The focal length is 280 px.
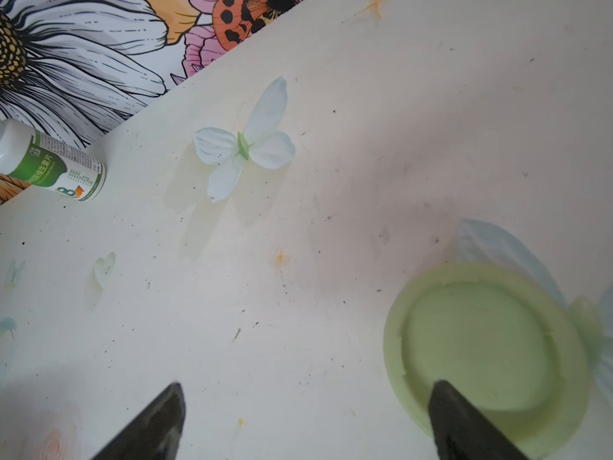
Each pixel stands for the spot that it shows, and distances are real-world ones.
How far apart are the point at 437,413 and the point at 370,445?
0.079m

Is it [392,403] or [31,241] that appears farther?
[31,241]

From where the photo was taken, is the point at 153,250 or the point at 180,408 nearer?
the point at 180,408

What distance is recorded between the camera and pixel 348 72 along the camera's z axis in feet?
0.715

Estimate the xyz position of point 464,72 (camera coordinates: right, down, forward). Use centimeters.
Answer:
(9.9, -9.2, 17.8)

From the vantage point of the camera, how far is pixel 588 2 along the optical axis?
15.8cm

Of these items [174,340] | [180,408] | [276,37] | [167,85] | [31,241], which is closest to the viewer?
[180,408]

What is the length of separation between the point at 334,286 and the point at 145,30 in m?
0.292

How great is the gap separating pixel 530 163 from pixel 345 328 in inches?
5.19

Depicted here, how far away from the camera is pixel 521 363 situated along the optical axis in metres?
0.126

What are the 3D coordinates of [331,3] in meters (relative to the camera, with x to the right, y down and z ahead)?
(0.022, -0.181, 0.244)

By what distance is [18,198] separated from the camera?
431 millimetres

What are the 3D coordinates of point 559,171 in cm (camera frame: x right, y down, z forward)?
(12.8, -2.8, 14.3)

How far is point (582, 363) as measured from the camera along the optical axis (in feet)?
0.371

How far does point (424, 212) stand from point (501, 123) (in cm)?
6.3

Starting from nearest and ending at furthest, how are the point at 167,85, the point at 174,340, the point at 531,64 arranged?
the point at 531,64 → the point at 174,340 → the point at 167,85

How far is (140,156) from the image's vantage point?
314 millimetres

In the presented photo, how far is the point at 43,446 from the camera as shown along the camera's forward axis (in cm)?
26.2

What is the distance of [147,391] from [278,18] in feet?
1.071

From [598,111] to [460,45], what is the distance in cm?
8.4

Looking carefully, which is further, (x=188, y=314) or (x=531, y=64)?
(x=188, y=314)

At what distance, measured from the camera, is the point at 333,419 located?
16.0 cm

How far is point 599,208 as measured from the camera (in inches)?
5.23
